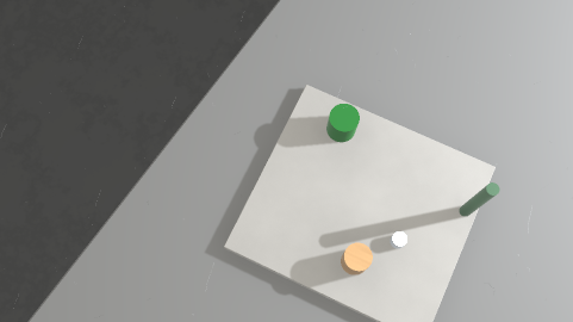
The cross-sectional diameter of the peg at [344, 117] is 1 inch.
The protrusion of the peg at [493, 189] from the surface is 3 inches.
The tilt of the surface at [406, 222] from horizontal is 0 deg.
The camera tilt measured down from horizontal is 71 deg.
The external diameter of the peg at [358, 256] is 1 inch.
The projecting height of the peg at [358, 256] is 1 inch.
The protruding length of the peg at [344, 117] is 1 inch.
